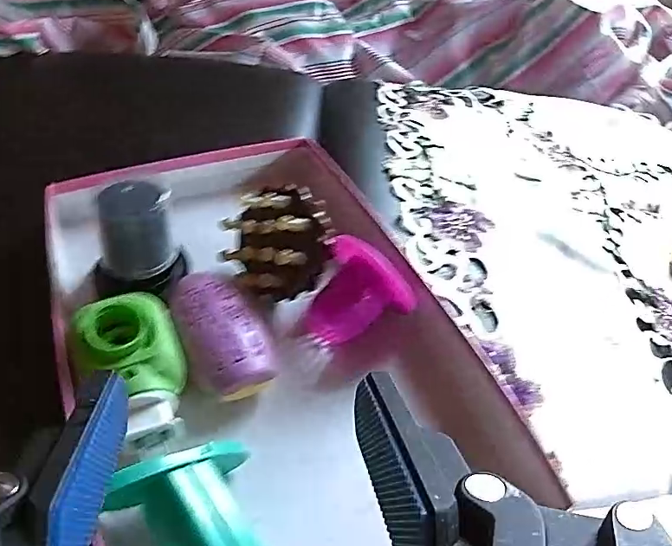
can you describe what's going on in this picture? a gripper with two dark jaws is reaching over a shallow box holding a handful of small, colourful plastic items. there's a floral cloth with a lacy edge to the right and striped fabric in the background. the shot is a bit blurry and the right side is very bright.
Estimate the distance between the camera and the spot at <445, 179>. Use inches. 16.8
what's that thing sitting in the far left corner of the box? it's a dark grey cylinder with a wider black base, like a small capped container.
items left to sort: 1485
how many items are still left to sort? 1485 items
What is the distance between the camera and the purple bottle at pixel <227, 346>? Use inches. 9.7
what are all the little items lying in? they're lying in a shallow box with a white inside and a pink rim.
